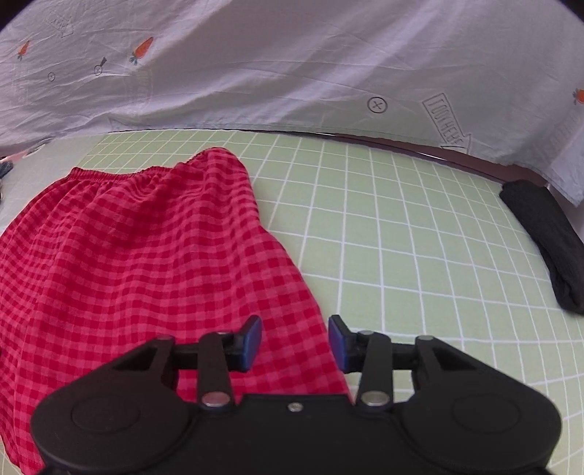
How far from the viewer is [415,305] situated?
220mm

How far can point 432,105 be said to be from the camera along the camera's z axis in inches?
12.86

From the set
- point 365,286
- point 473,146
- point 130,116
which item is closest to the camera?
point 365,286

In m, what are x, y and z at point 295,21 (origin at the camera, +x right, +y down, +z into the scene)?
(-0.005, -0.342, 0.293)

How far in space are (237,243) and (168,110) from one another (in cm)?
38.0

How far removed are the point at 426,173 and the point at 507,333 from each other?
0.895 ft

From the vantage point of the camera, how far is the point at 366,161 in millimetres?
385

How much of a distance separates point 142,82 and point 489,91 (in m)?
0.62

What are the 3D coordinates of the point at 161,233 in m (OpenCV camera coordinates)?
(-0.133, -0.019, 0.240)

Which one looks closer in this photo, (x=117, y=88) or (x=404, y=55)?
(x=404, y=55)

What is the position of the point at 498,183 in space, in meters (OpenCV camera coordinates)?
(0.385, -0.132, 0.404)

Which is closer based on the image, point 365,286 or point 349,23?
point 365,286

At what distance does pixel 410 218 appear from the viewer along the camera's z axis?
301mm

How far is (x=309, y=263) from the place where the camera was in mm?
244

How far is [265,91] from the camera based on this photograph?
384 mm

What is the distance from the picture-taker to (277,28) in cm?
30.6

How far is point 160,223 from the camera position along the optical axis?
24.7 cm

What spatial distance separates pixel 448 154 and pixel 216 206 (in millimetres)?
398

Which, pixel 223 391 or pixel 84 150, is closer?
pixel 223 391

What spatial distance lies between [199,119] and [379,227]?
14.80 inches

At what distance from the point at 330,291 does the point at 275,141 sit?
28.6 centimetres

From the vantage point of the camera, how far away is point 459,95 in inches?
11.91

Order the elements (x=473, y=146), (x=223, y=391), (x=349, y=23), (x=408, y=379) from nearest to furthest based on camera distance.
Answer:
(x=223, y=391), (x=408, y=379), (x=349, y=23), (x=473, y=146)
